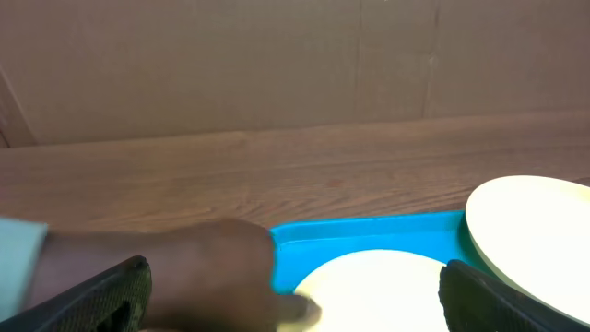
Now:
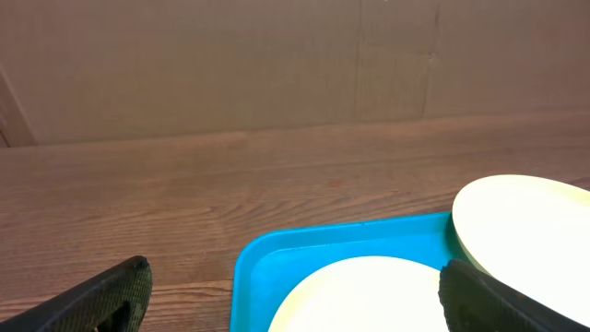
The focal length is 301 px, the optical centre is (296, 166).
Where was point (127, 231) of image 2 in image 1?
[127, 231]
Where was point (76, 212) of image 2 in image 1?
[76, 213]
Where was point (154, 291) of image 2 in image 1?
[153, 291]
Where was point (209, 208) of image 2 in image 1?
[209, 209]
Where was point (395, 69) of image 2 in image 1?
[396, 69]
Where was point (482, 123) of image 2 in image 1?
[483, 122]
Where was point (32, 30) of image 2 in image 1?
[32, 31]
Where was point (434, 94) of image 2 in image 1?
[434, 94]
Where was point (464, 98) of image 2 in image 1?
[464, 98]
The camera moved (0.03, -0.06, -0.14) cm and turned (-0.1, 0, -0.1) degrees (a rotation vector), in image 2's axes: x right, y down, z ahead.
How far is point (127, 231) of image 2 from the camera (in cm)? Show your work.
Match in image 1: (127, 231)
Lens distortion: small
Without the rotation = (127, 231) rotated by (0.1, 0, 0.1) degrees = (127, 230)
Shift in y = 230 − 231 = -1 px, too small to triangulate
Depth by eye ≈ 36.6 cm
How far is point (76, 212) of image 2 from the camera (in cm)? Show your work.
Match in image 1: (76, 213)
Lens distortion: small
Without the rotation = (76, 213) rotated by (0.1, 0, 0.1) degrees = (76, 212)
Shift in x = 76 − 76 = 0 px, too small to triangulate
Depth by eye ≈ 40.3 cm
